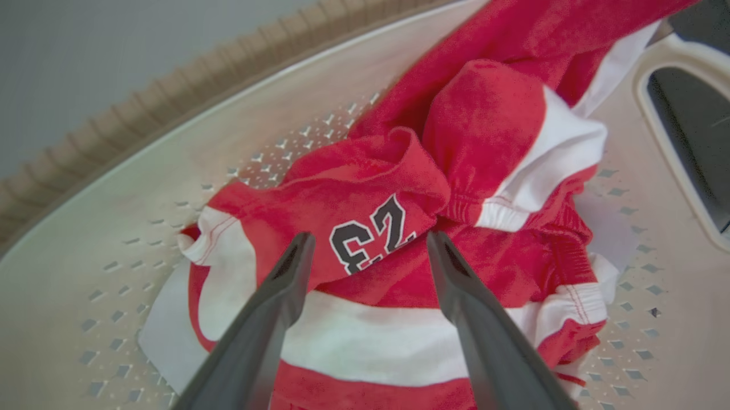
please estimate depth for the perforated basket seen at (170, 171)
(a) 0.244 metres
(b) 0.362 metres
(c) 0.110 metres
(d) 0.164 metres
c
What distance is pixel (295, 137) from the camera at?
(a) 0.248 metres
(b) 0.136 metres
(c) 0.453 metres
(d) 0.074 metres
b
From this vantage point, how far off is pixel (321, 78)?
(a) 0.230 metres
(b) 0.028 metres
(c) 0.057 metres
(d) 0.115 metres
d
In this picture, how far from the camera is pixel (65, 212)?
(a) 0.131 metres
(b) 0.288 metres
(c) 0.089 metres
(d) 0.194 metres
c
